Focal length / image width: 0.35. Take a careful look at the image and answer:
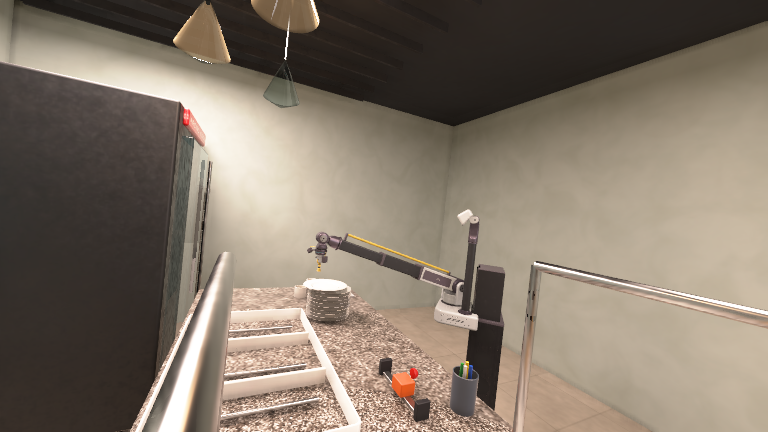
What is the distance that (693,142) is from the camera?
2259 mm

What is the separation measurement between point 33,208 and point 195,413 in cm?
235.4

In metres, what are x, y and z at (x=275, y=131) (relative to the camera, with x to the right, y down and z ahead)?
(-1.406, -1.095, 3.698)

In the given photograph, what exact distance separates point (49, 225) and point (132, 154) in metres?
0.56

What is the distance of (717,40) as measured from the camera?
7.187 ft

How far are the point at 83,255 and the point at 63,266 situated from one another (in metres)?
0.10

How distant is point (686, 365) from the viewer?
7.166 ft

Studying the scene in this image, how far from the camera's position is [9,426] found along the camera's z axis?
61.84 inches

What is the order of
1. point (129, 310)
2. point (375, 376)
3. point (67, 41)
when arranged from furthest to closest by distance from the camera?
1. point (67, 41)
2. point (129, 310)
3. point (375, 376)

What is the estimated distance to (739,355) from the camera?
77.25 inches

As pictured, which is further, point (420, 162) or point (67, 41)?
point (420, 162)

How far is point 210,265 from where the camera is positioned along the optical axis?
346.5 centimetres

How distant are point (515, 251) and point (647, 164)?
1575 mm

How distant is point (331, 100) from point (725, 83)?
3.83 m

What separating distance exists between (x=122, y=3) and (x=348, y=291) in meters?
3.27

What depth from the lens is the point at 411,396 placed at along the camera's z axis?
1.05 m

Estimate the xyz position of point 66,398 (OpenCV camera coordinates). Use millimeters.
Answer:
(-1854, 1066, 1666)

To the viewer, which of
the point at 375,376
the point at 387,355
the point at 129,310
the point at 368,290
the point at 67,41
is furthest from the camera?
the point at 368,290

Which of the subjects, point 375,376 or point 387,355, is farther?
point 387,355

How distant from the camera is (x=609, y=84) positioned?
9.290 feet

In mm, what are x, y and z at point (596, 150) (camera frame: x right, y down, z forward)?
(2148, -662, 2884)

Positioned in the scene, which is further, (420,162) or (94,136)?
(420,162)

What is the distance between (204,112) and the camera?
3.35m
